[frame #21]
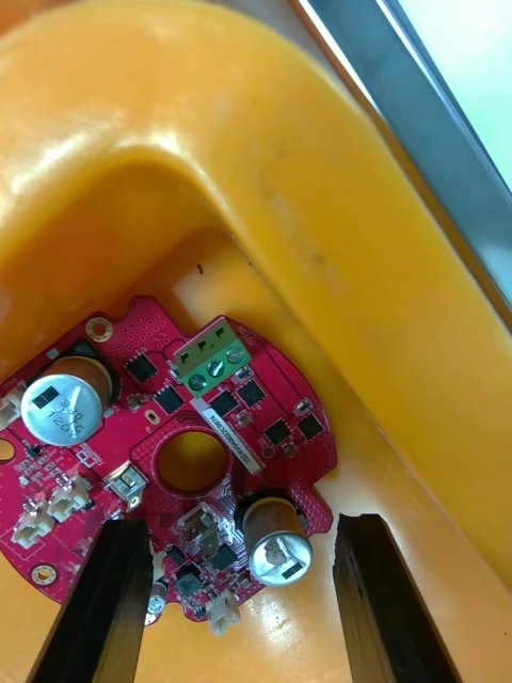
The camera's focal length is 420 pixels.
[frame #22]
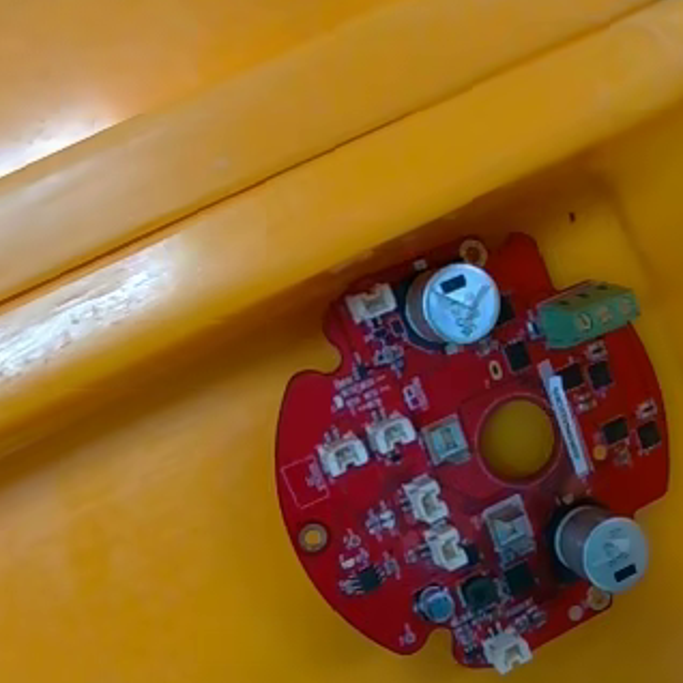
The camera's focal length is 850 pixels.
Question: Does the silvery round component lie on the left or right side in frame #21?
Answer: Left.

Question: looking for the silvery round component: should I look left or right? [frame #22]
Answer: Right.

